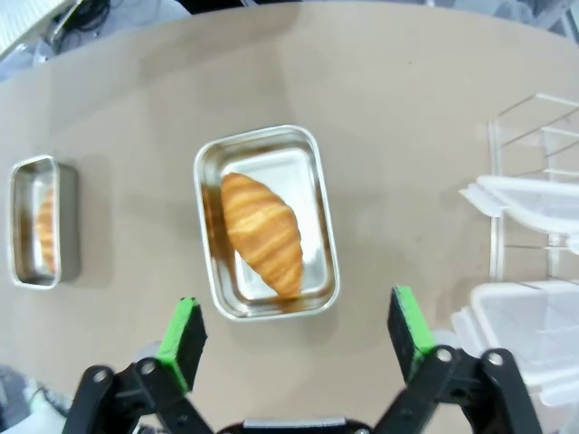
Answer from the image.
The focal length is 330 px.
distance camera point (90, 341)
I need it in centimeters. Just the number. 40.5
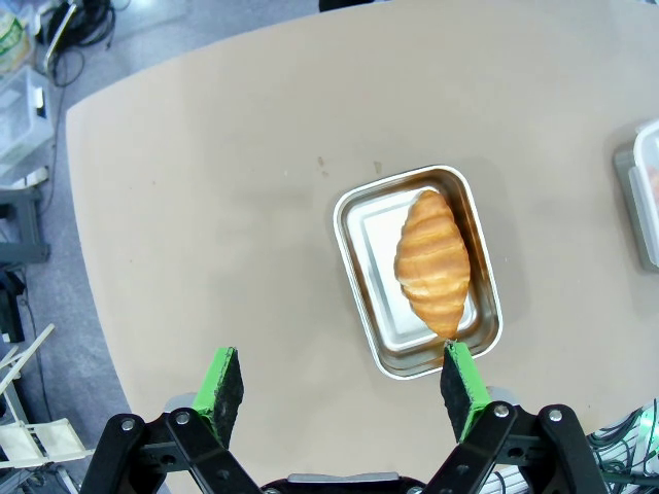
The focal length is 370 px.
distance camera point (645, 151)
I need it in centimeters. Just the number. 29.2
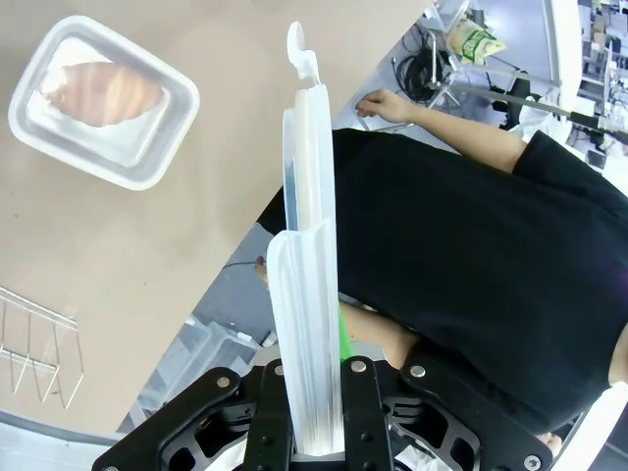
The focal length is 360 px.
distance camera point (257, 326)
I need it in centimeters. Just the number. 196.1
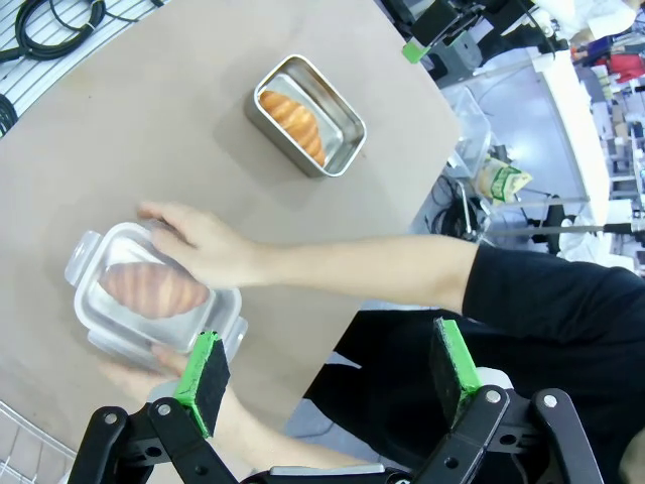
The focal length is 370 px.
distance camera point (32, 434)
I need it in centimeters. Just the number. 33.3
